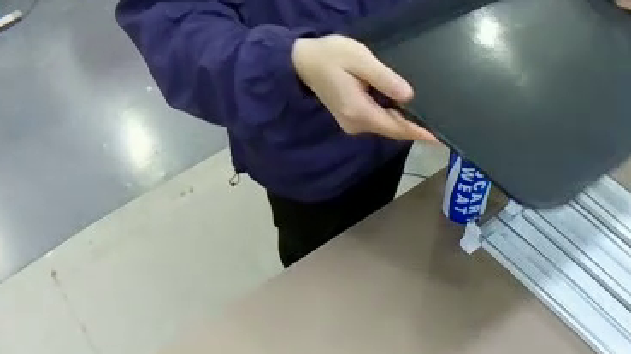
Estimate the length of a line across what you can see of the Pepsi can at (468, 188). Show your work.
Physical span ≈ 4.6 cm
Endpoints: (447, 186), (487, 191)
Apparent span = √((487 - 447)² + (191 - 186)²) = 40 px
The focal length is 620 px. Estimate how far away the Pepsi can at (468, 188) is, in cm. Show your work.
Depth = focal length × physical span / apparent span = 620 × 4.6 / 40 = 71.3 cm
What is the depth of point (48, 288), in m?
1.69
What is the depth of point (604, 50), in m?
0.65
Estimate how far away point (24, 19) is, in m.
2.49
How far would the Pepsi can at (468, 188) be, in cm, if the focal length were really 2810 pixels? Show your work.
Depth = focal length × physical span / apparent span = 2810 × 4.6 / 40 = 323.1 cm
